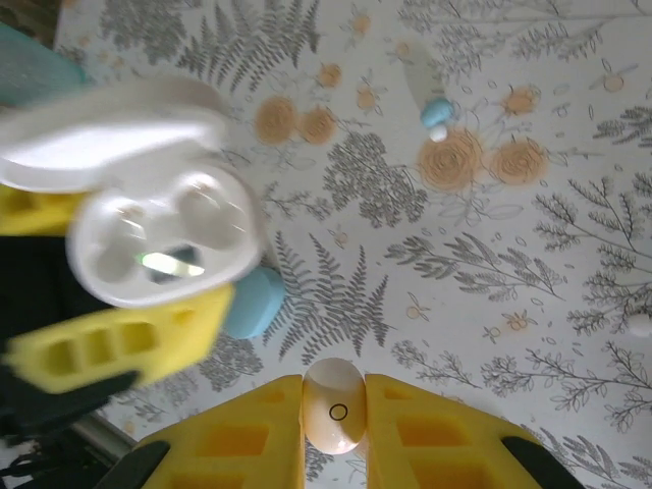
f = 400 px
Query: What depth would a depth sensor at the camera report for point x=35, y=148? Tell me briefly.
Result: About 8.8 cm.
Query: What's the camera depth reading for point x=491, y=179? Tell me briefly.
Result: Approximately 25.1 cm.
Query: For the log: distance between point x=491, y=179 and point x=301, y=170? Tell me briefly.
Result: Around 14.1 cm.
